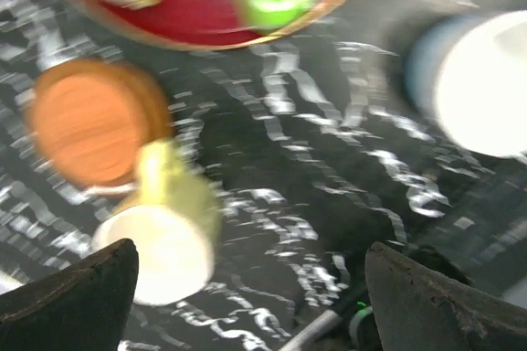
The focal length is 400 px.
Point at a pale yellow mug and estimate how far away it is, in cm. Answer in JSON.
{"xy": [167, 215], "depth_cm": 27.1}
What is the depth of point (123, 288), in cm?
13.4
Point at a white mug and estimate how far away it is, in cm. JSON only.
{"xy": [503, 69], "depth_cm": 23.9}
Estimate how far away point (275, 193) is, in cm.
38.3
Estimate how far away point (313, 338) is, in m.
0.46
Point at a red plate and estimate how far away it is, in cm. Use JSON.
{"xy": [191, 22], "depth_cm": 31.7}
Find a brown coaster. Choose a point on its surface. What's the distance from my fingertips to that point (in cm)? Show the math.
Where the fingertips would meet: pixel (249, 247), depth: about 14.9 cm
Brown coaster: pixel (97, 113), depth: about 31.7 cm
Ahead = object depth - fingertip depth = 31.7 - 14.9 = 16.8 cm
Right of the fingertips: about -12.5 cm
Down from the fingertips: about -8.7 cm
Distance = sqrt(ahead^2 + right^2 + down^2) = sqrt(16.8^2 + (-12.5)^2 + (-8.7)^2) = 22.7 cm
